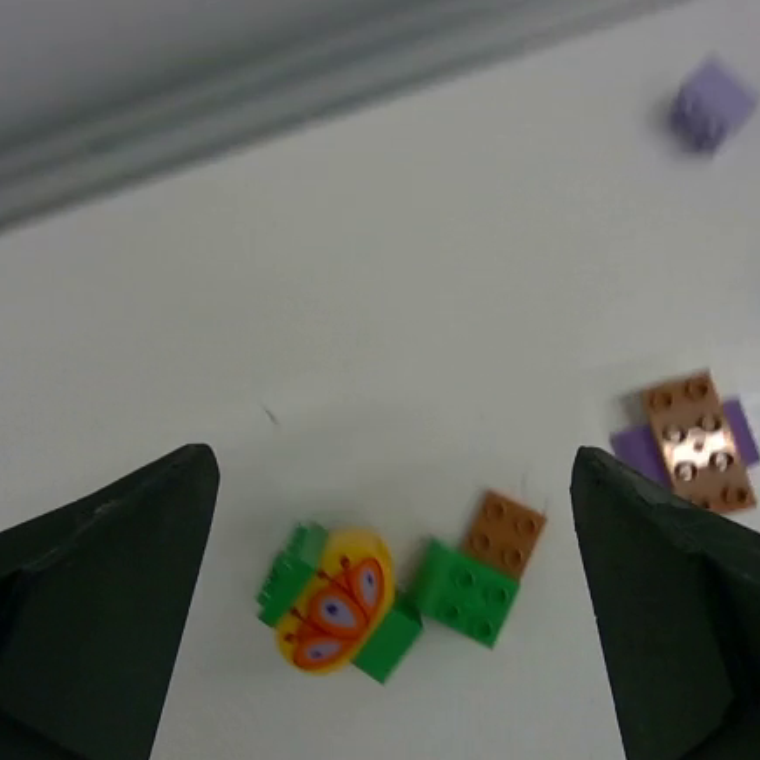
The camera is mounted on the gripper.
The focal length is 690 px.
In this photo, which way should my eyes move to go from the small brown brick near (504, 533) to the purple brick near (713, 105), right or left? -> right
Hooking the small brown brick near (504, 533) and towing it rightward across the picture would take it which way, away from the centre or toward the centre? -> away from the centre
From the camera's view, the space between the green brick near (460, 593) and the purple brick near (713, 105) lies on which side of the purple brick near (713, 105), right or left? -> left
